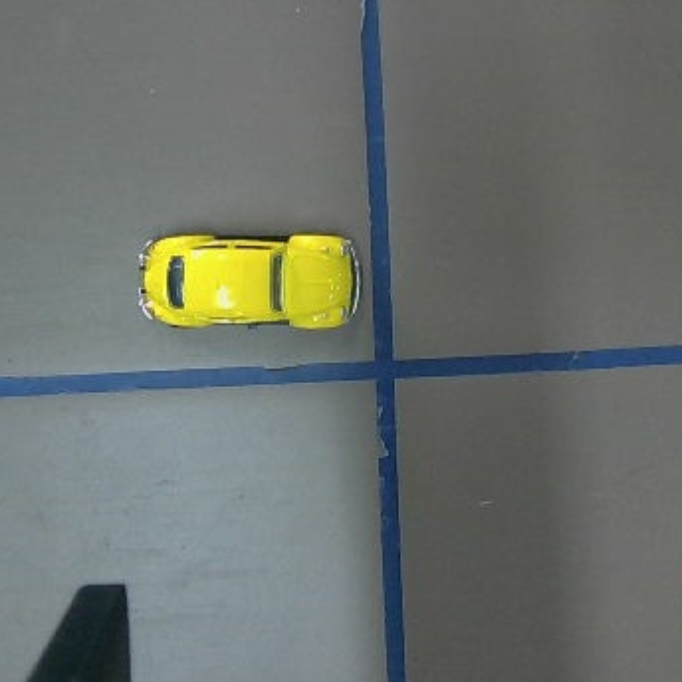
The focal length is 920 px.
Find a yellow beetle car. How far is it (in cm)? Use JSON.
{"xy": [199, 278], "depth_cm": 46.4}
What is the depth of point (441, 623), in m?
0.50
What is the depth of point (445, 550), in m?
0.50
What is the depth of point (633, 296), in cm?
49.1
